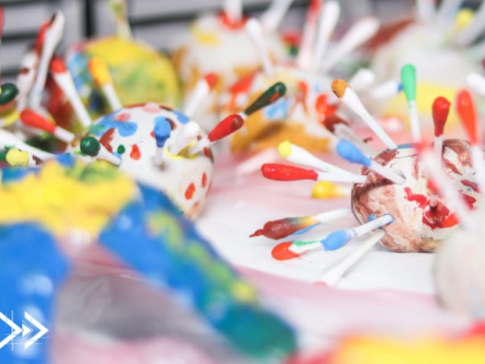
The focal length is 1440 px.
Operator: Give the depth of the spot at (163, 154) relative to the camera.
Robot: 58.0 centimetres.
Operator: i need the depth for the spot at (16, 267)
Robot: I'd estimate 46.7 centimetres.
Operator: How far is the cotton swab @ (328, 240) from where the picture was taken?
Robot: Estimated at 54.5 centimetres.
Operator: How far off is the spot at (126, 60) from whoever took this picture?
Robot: Roughly 69.8 centimetres from the viewpoint.
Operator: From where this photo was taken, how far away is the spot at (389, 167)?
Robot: It's about 56.3 centimetres away.
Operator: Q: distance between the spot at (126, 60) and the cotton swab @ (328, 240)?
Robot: It's about 19.8 centimetres.
